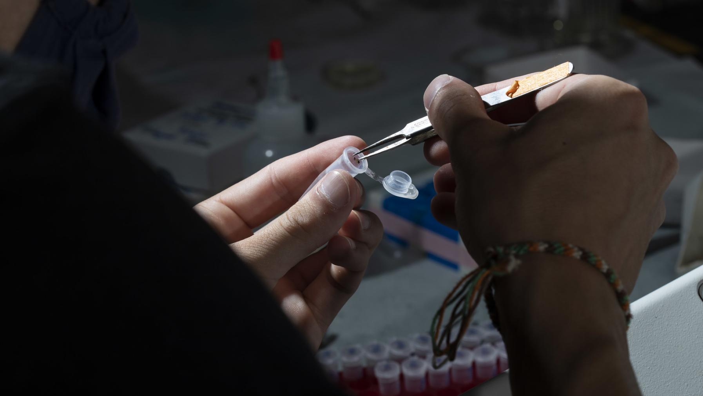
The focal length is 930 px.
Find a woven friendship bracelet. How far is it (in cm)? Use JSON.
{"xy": [484, 282], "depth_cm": 36.0}
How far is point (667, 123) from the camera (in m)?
0.790
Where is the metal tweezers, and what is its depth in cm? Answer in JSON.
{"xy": [426, 128], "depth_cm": 44.0}
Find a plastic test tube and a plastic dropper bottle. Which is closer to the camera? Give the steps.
Plastic test tube: at (343, 165), depth ≈ 47.3 cm
Plastic dropper bottle: at (276, 116), depth ≈ 65.9 cm
Compare the depths: 47.3 < 65.9
Answer: plastic test tube
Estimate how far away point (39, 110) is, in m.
0.277
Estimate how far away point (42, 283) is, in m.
0.274
